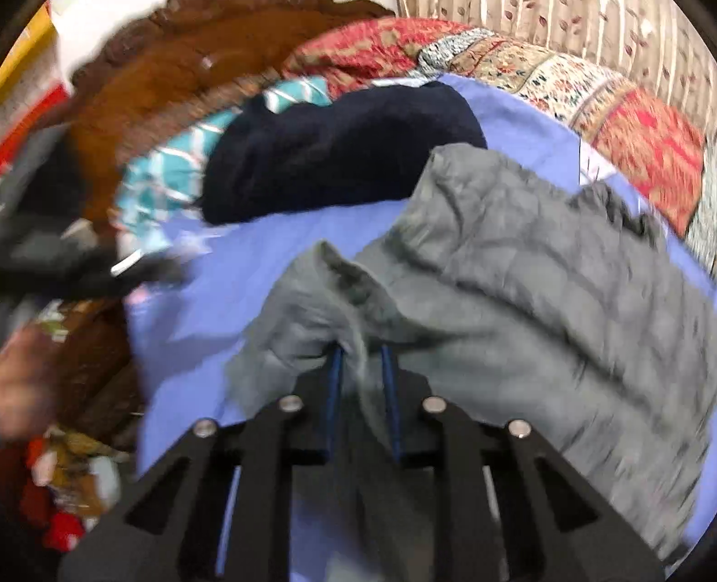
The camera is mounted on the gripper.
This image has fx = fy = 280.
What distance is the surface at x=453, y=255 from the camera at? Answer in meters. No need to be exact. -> Depth: 0.25 m.
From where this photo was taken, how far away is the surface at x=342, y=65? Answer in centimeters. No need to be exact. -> Looks like 55 cm.
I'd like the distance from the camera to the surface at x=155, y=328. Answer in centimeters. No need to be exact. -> About 30 cm.
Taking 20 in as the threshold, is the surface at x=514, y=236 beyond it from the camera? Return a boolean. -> false
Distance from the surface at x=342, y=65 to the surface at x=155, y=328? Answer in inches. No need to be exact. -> Looks like 28 in.
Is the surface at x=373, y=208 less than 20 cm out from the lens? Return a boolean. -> false
